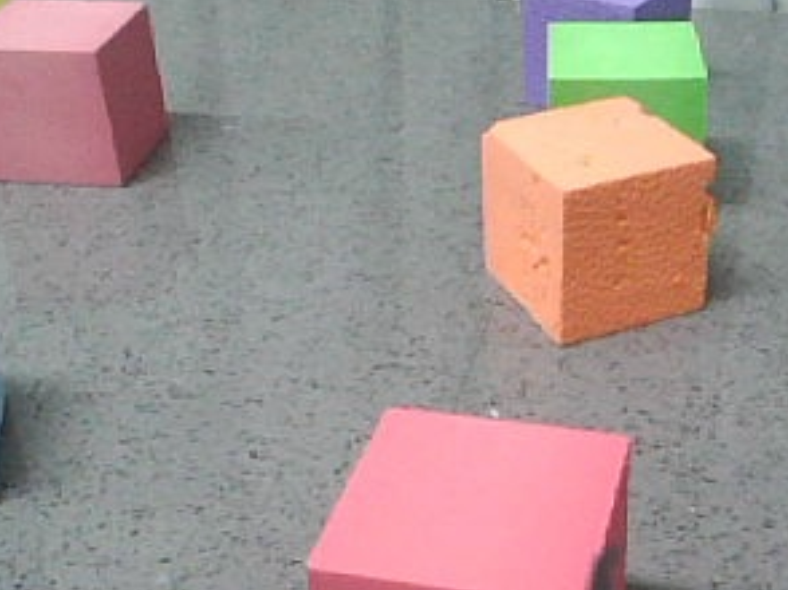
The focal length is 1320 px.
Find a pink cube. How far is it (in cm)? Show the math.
Pixel: (62, 71)
Edge pixels: (61, 1), (61, 183)
Size in the image = 183 - 1 = 182 px
True size: about 7.9 cm
Distance = focal length * true size / size in the image = 1320 * 7.9 / 182 = 57.3 cm
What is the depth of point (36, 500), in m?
0.396
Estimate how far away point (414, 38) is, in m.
0.718
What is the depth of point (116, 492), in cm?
39.8
